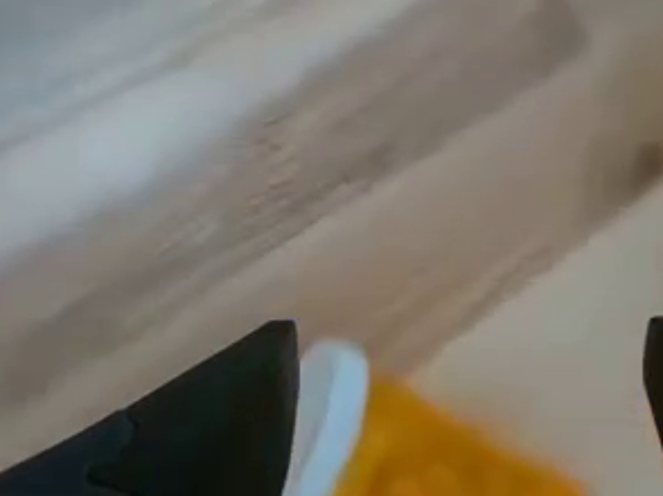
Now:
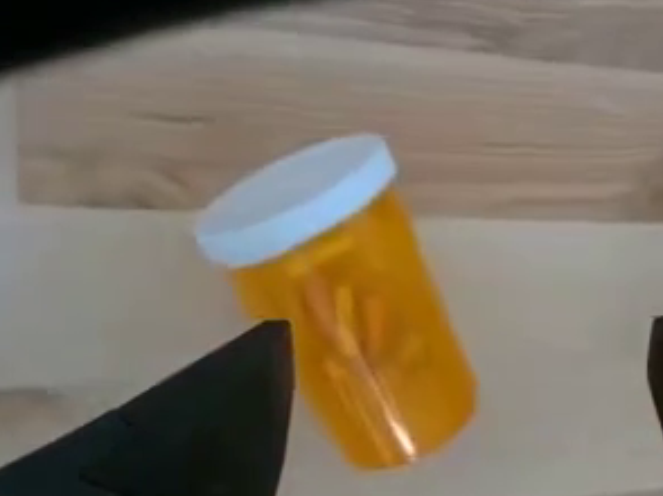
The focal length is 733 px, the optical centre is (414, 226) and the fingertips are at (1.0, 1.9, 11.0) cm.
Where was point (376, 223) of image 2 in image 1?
[383, 414]
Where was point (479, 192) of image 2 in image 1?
[457, 304]
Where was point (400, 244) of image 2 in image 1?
[416, 415]
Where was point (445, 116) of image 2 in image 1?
[378, 263]
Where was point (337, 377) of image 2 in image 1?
out of view
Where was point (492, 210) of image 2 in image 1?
[478, 312]
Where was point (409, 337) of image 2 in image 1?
[489, 474]
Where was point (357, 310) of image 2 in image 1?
[425, 490]
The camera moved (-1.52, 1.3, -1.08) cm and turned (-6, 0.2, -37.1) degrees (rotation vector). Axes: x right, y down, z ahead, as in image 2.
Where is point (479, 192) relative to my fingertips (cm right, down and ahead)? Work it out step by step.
Same point in image 1: (457, 304)
Lens distortion: small
Corrected for the turn = (457, 304) rotated by (6, -0.2, 37.1) degrees = (423, 241)
Parallax in x = 423 - 479 = -56 px
Pixels from centre = 423 - 414 = 9 px
Depth = (focal length * move right - pixels from centre * move ahead) / parallax = (733 * (-1.52) - 9 * (-1.08)) / (-56) = (-1114.16 - (-9.72)) / (-56) = -1104.44 / (-56) = 19.7 cm
Right of the camera = (x - centre x) * depth / focal length = (479 - 414) * 19.7 / 733 = 1.7 cm
Down from the camera = (y - centre y) * depth / focal length = (192 - 226) * 19.7 / 733 = -0.9 cm
From the fingertips = (right, down, depth) - fingertips = (1.7, -0.9, 19.7) - (1.0, 1.9, 11.0) = (0.7, -2.8, 8.7) cm
Between the fingers? no
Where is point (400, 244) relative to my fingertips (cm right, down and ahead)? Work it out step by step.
Same point in image 1: (416, 415)
Lens distortion: small
Corrected for the turn = (416, 415) rotated by (6, -0.2, 37.1) degrees = (325, 303)
Parallax in x = 325 - 400 = -75 px
Pixels from centre = 325 - 414 = -89 px
Depth = (focal length * move right - pixels from centre * move ahead) / parallax = (733 * (-1.52) - (-89) * (-1.08)) / (-75) = (-1114.16 - 96.12) / (-75) = -1210.28 / (-75) = 16.1 cm
Right of the camera = (x - centre x) * depth / focal length = (400 - 414) * 16.1 / 733 = -0.3 cm
Down from the camera = (y - centre y) * depth / focal length = (244 - 226) * 16.1 / 733 = 0.4 cm
From the fingertips = (right, down, depth) - fingertips = (-0.3, 0.4, 16.1) - (1.0, 1.9, 11.0) = (-1.3, -1.5, 5.1) cm
Between the fingers? no
